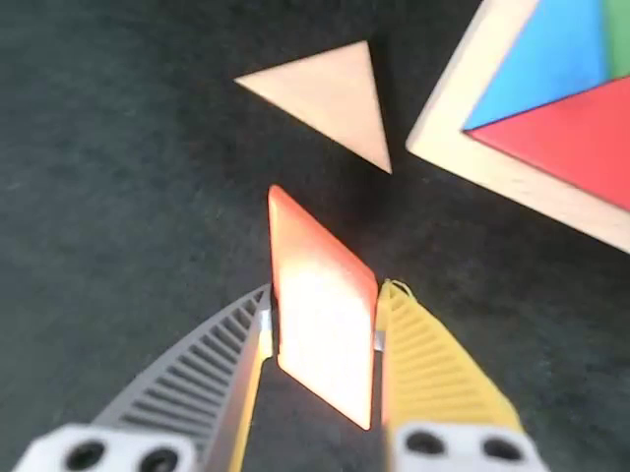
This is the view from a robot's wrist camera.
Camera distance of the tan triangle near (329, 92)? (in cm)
Around 11.8 cm.
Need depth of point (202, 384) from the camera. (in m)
Around 0.089 m.
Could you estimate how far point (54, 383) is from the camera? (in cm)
I'd say 17.4 cm.
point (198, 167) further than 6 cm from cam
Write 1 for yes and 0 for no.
1
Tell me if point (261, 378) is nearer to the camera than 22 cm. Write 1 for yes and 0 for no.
1
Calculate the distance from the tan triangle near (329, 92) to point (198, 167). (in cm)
Roughly 4.4 cm.
